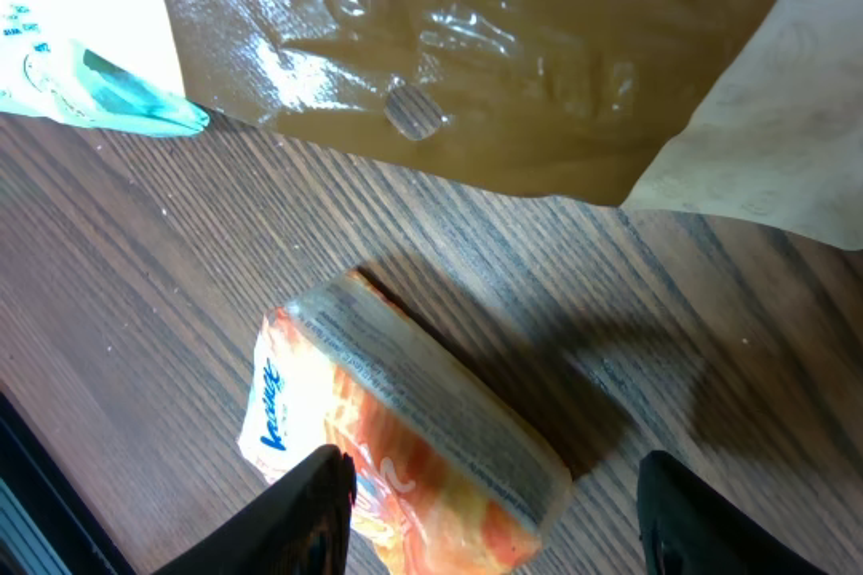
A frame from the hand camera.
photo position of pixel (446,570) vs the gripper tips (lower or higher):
lower
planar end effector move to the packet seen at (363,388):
left 3 cm / up 1 cm
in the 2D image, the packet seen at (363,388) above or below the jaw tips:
above
